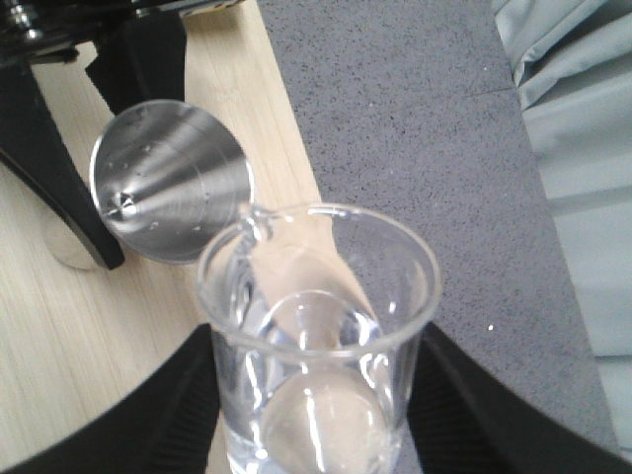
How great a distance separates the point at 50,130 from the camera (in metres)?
0.139

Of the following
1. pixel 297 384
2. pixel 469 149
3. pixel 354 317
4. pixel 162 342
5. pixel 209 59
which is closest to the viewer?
pixel 297 384

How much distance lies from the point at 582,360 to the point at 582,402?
0.143 ft

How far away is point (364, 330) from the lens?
5.21 inches

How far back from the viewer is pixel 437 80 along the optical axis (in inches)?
18.14

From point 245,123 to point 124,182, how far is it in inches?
6.89

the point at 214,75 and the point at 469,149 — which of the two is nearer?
the point at 214,75

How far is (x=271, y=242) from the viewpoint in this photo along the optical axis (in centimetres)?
13.0

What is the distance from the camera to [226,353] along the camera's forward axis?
0.342 ft

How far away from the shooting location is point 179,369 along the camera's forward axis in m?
0.091

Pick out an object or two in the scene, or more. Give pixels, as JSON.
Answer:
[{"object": "beaker", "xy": [319, 326]}]

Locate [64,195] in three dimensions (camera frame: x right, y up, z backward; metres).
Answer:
(-0.076, 0.009, -0.145)

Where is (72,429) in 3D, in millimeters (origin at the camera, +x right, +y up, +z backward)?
(-113, -93, -223)

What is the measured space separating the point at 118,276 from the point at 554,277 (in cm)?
45.9

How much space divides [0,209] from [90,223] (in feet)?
0.328

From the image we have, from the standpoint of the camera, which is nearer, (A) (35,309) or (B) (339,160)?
(A) (35,309)

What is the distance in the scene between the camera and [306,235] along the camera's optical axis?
130mm

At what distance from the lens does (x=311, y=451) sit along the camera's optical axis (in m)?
0.115
